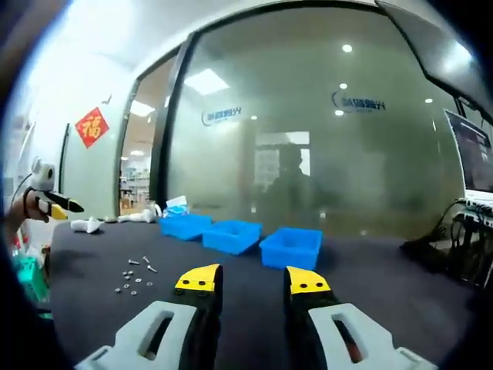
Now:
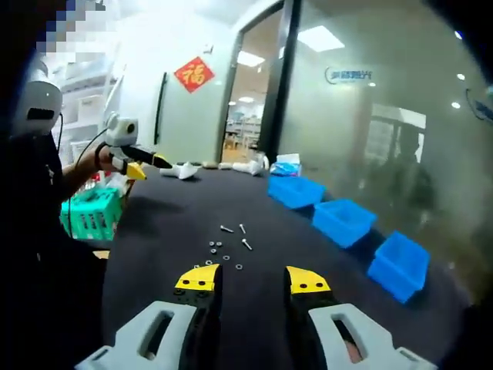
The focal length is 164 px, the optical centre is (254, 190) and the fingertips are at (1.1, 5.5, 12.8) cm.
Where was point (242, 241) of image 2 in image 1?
[148, 267]
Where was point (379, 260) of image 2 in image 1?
[268, 250]
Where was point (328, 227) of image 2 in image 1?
[218, 243]
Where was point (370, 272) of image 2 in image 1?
[265, 262]
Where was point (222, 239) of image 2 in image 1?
[132, 269]
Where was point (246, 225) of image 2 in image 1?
[149, 256]
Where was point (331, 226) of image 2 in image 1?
[221, 241]
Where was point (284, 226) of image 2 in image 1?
[182, 251]
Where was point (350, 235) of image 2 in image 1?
[241, 243]
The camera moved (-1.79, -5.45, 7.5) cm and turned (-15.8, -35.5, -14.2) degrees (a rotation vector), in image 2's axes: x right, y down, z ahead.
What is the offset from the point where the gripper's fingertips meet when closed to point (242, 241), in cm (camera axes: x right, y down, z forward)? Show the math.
In image 1: (148, 267)
Lens distortion: too large to triangulate
Depth by eye ≈ 27.3 cm
Right of the camera ≈ -1.9 cm
Down from the camera ≈ 8.8 cm
Offset = (right, down, depth) - fingertips = (-1.9, 8.8, 27.3) - (1.1, 5.5, 12.8) = (-3.0, 3.3, 14.5) cm
Between the fingers? no
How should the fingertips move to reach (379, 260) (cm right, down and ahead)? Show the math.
In image 1: (268, 250)
Lens distortion: too large to triangulate
Depth by eye ≈ 19.5 cm
Right of the camera ≈ 21.0 cm
Down from the camera ≈ 11.9 cm
Offset = (right, down, depth) - fingertips = (21.0, 11.9, 19.5) - (1.1, 5.5, 12.8) = (19.9, 6.4, 6.7) cm
Between the fingers? no
